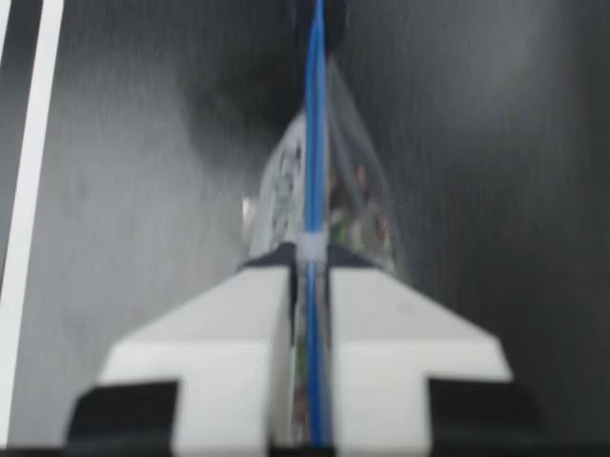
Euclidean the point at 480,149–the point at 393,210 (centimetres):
6.0
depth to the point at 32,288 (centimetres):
29.1
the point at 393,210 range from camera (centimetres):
31.1
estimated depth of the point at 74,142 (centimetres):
31.0
